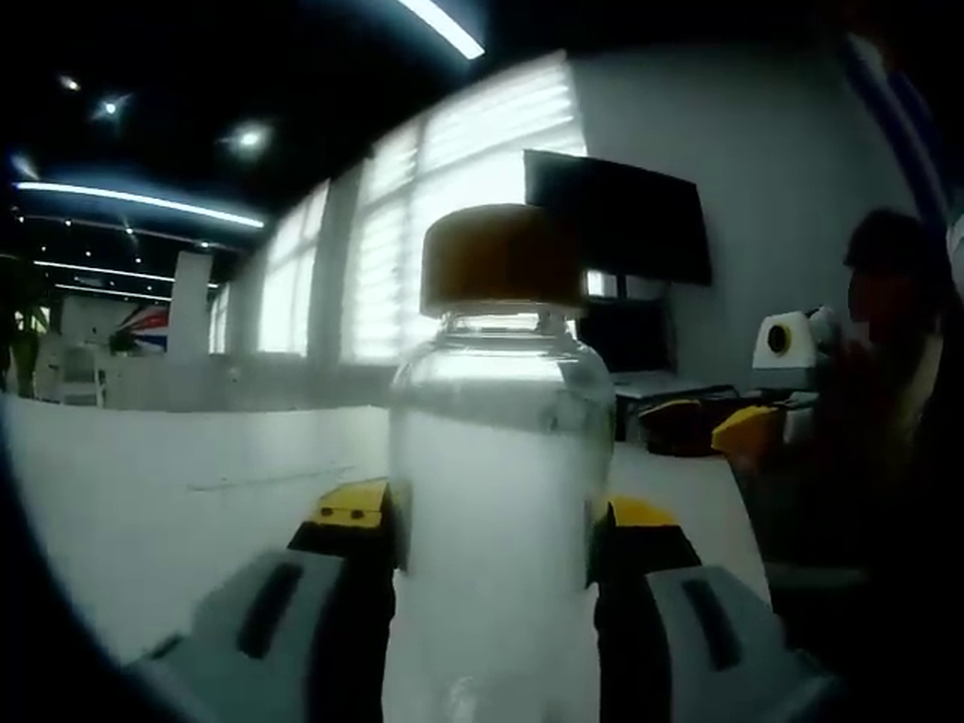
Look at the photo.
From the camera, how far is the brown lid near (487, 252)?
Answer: The brown lid near (487, 252) sits about 7.4 cm away.
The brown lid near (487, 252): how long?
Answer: Probably 4.0 cm.
